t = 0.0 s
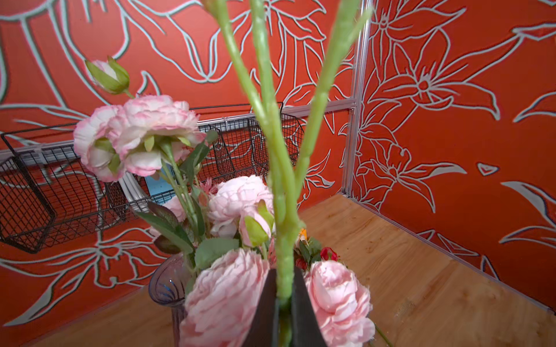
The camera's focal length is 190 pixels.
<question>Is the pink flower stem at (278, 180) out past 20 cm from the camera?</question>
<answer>no</answer>
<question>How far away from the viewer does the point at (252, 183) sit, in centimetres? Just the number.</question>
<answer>18.4</answer>
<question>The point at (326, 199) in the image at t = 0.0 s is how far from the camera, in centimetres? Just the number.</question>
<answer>88.9</answer>
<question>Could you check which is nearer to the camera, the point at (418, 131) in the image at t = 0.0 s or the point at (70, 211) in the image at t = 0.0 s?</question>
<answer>point at (70, 211) in the image at t = 0.0 s</answer>
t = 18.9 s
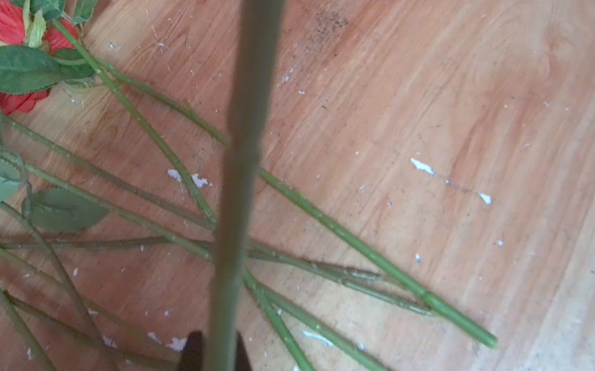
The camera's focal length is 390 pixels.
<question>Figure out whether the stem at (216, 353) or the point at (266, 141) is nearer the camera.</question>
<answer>stem at (216, 353)</answer>
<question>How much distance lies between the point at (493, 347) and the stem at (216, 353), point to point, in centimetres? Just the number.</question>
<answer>16.6</answer>
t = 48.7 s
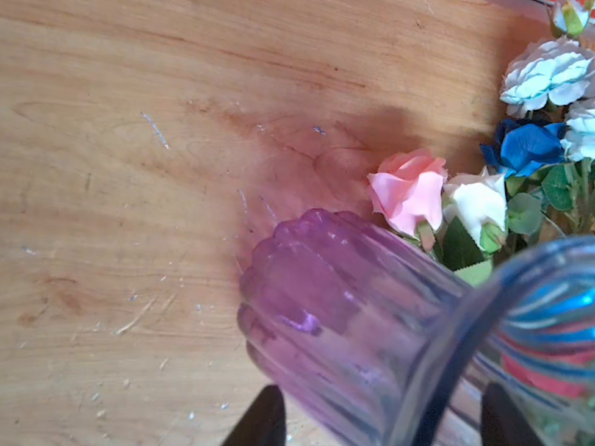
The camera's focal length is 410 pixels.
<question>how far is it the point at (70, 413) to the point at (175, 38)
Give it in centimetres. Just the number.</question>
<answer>20.9</answer>
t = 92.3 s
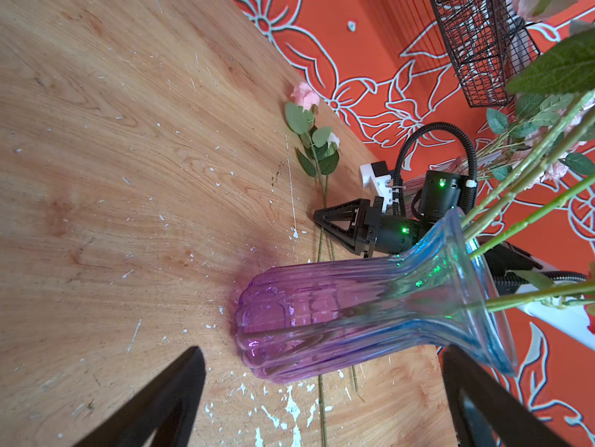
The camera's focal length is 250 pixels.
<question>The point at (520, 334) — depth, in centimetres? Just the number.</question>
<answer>59.8</answer>
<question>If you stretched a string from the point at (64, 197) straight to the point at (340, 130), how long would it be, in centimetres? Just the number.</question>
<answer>54.2</answer>
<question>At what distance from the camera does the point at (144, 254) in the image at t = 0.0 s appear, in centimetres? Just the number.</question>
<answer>54.3</answer>
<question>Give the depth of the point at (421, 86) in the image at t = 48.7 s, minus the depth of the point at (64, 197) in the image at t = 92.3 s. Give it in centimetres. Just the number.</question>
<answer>10.8</answer>
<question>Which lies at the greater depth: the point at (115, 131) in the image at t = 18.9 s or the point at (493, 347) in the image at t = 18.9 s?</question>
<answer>point at (115, 131) in the image at t = 18.9 s</answer>
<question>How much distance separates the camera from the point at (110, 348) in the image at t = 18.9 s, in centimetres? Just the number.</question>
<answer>22.1</answer>
